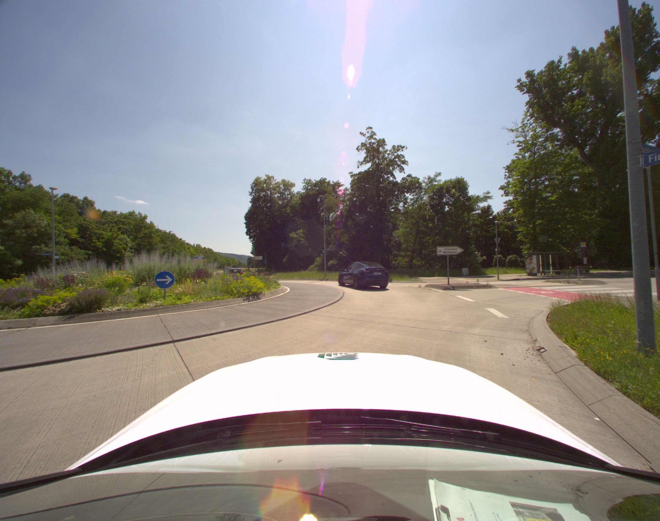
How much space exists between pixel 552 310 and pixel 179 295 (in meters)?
10.8

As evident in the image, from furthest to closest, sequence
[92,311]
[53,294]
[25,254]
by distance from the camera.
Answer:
[25,254]
[53,294]
[92,311]

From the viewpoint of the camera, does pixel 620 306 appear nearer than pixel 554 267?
Yes

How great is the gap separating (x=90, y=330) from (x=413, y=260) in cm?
3820

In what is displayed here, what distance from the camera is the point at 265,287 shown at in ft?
33.9

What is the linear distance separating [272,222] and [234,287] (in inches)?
1772

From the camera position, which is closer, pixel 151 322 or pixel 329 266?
pixel 151 322

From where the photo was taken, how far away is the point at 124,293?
8513mm

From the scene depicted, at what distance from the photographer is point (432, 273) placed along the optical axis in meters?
27.5

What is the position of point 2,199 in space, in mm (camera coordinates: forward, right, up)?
(32731, -43988, 7783)

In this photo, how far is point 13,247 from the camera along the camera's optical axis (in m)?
31.1

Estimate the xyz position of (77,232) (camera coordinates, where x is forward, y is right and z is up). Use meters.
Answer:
(42.59, -44.40, 4.52)

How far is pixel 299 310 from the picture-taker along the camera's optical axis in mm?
7436

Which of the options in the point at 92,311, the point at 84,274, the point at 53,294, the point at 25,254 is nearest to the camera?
the point at 92,311

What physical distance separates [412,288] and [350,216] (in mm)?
22133

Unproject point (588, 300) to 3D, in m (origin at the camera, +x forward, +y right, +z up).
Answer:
(6.93, 7.12, -1.16)

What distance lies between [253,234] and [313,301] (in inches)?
1866

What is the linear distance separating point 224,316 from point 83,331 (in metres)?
2.79

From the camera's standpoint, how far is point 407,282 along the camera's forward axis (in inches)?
815

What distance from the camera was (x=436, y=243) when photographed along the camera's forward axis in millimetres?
32430

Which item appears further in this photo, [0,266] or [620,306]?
[0,266]

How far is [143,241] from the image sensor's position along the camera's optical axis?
206ft

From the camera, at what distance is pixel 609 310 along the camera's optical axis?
6526mm
